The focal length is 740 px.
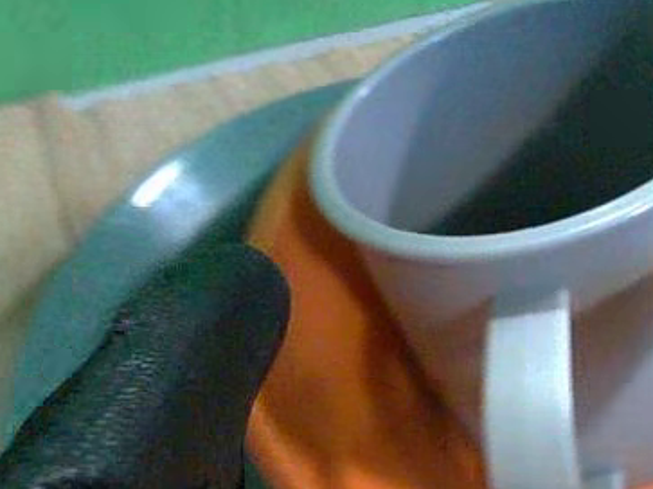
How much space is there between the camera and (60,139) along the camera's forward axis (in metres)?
0.27

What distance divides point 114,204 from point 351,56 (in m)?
0.12

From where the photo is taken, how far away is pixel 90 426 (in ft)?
0.21

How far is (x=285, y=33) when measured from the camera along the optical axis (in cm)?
29.1

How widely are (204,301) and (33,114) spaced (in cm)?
22.1

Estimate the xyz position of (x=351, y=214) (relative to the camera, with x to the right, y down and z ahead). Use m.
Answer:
(0.005, -0.005, 0.136)

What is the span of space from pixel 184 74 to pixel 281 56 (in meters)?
0.04

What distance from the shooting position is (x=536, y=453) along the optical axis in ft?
0.34

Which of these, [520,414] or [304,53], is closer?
[520,414]

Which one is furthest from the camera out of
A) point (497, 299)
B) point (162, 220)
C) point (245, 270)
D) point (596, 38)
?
point (162, 220)

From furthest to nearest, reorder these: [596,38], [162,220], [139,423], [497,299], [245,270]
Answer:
[162,220]
[596,38]
[497,299]
[245,270]
[139,423]

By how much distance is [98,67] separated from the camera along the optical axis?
26.3 centimetres

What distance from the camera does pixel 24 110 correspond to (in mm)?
279

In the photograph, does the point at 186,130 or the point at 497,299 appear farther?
the point at 186,130

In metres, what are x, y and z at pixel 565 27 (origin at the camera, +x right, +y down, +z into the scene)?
(0.053, -0.049, 0.158)

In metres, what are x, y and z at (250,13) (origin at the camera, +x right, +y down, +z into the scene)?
(-0.028, -0.086, 0.276)

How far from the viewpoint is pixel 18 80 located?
0.831 feet

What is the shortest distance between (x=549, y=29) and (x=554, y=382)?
8.9 cm

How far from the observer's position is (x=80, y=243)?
24.7 cm

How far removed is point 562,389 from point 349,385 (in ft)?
0.19

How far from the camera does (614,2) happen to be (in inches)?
5.91

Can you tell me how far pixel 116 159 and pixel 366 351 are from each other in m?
0.15
